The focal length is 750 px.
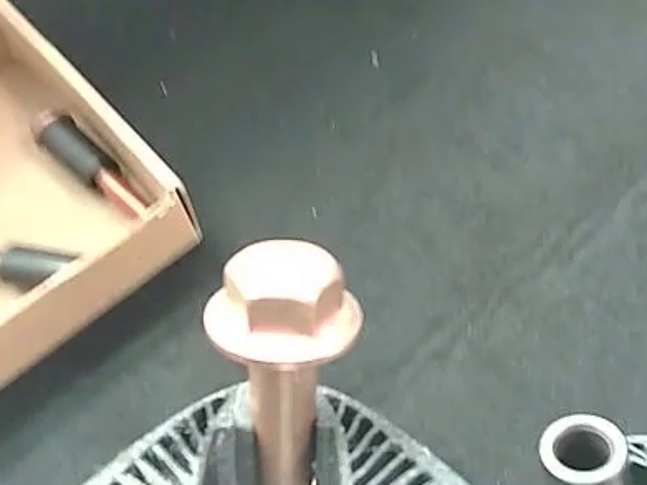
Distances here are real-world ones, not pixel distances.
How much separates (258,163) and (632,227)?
0.159 metres

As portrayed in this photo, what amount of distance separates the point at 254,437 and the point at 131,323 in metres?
0.192

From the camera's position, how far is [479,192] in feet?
1.042

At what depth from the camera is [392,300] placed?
29.8 centimetres

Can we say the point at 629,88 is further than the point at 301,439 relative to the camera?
Yes

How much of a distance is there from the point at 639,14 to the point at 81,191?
0.266 m

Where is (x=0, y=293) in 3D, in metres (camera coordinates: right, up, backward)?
(-0.131, -0.021, -0.308)

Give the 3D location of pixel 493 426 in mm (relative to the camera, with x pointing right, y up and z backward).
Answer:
(62, -67, -272)

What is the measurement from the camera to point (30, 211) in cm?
32.8

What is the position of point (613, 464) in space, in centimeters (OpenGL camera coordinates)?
(5.7, -4.4, -14.6)

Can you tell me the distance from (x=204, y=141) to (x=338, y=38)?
82 millimetres

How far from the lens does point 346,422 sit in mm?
120

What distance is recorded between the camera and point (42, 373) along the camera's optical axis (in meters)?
0.294

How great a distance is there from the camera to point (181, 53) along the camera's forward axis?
14.40 inches

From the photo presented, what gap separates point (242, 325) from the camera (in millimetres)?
110

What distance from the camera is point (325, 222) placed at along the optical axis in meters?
0.317

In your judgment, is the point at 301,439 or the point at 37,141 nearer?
the point at 301,439

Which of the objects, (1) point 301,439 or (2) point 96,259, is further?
(2) point 96,259

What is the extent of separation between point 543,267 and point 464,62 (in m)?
0.108

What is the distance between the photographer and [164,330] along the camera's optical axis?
299 millimetres
